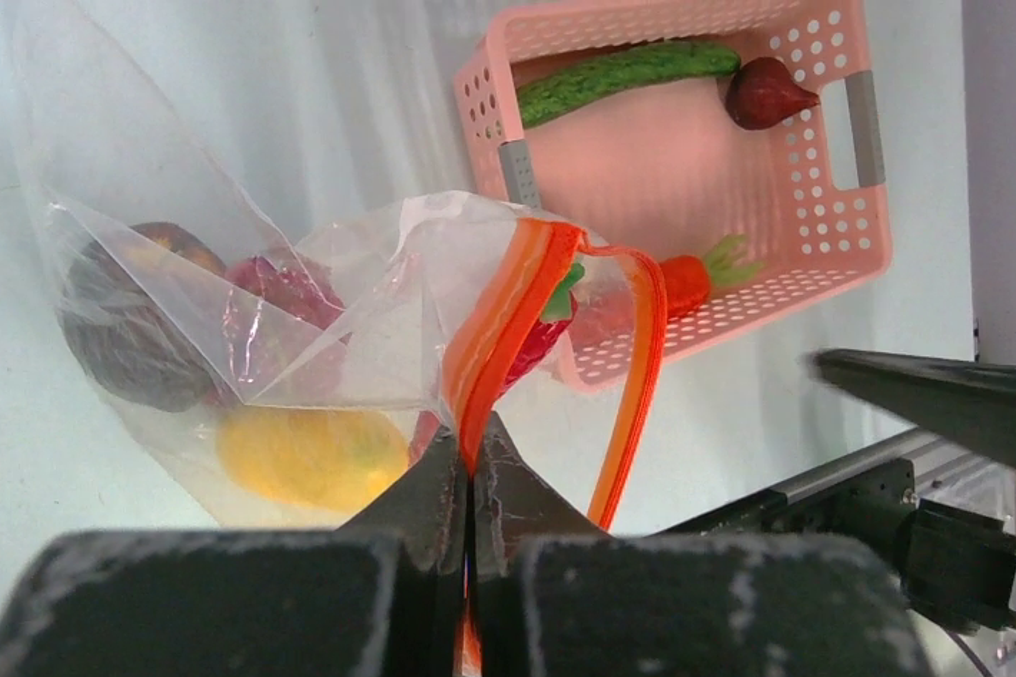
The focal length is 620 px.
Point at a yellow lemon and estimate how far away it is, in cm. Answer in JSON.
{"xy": [322, 458], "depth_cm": 31.4}
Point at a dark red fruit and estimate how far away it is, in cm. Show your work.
Location: (764, 99)
Edge pixels: (751, 61), (781, 121)
Apparent size = √((781 - 751)² + (121 - 61)²) = 67 px
True size ≈ 5.0 cm
Distance = focal length × true size / apparent size = 620 × 5.0 / 67 = 46.3 cm
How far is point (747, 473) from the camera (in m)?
0.524
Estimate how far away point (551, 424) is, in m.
0.438
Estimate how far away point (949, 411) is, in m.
0.154
